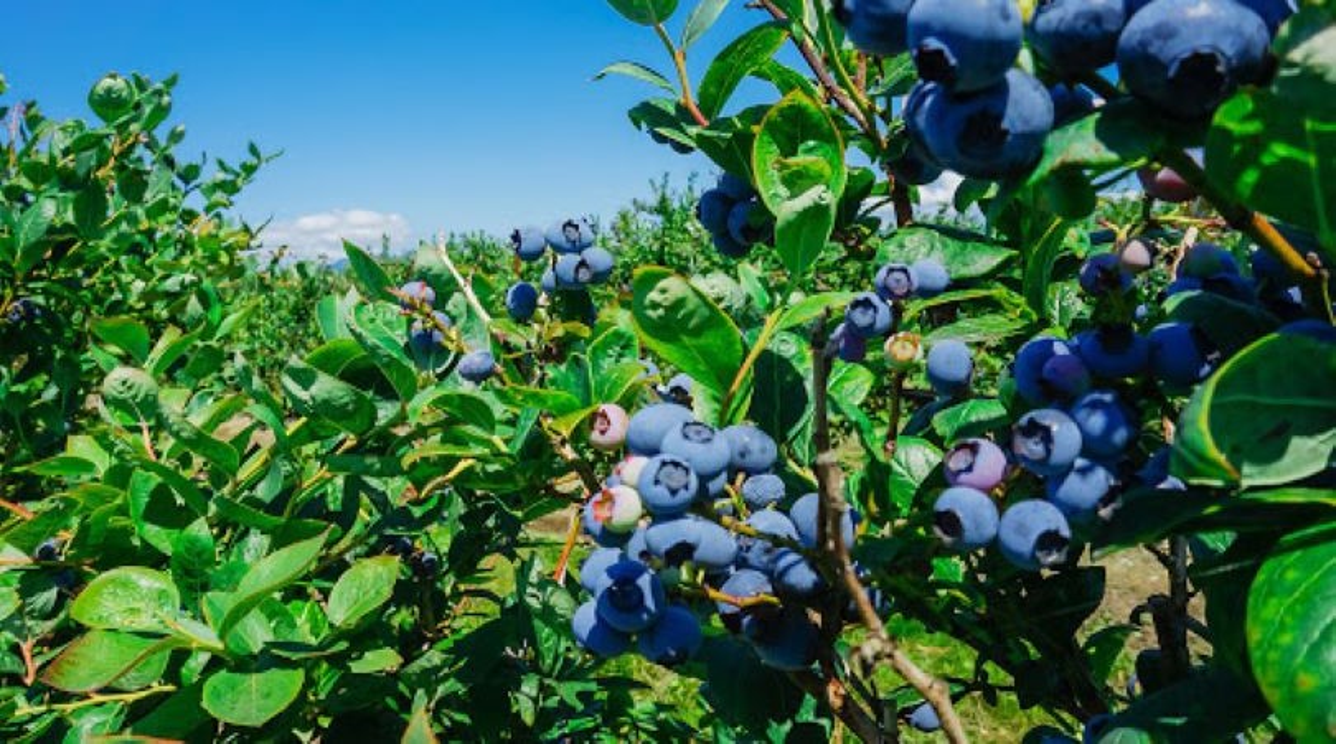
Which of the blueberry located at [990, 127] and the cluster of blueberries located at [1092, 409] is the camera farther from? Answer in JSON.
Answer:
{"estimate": "cluster of blueberries"}
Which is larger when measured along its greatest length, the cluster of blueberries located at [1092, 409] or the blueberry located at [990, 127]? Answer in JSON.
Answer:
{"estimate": "cluster of blueberries"}
